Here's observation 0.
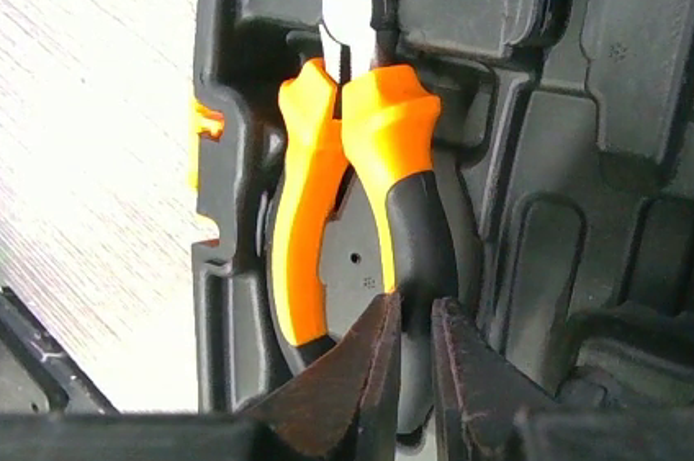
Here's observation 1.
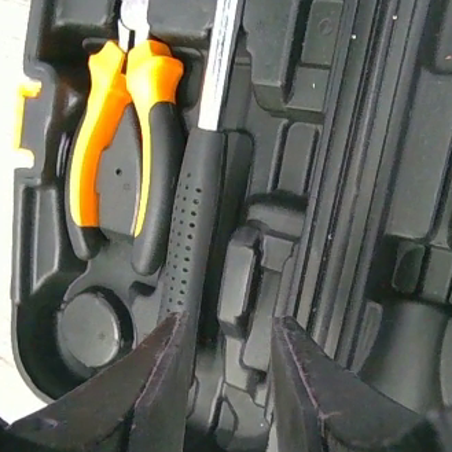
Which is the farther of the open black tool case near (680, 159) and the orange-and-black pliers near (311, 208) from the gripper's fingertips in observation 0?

open black tool case

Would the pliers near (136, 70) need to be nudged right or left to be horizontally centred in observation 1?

right

